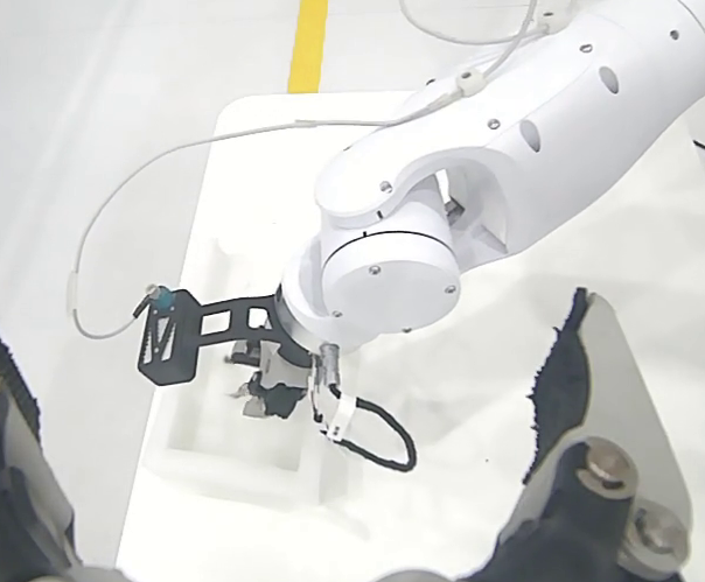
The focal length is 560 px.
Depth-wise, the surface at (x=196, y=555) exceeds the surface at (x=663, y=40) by 18.6 cm.
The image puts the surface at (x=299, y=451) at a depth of 53.5 cm.
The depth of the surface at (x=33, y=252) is 141.1 cm.
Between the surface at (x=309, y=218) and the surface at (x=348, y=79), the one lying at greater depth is the surface at (x=348, y=79).
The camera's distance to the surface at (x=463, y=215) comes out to 35.8 cm.
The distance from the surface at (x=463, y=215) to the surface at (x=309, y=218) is 34.0 cm.
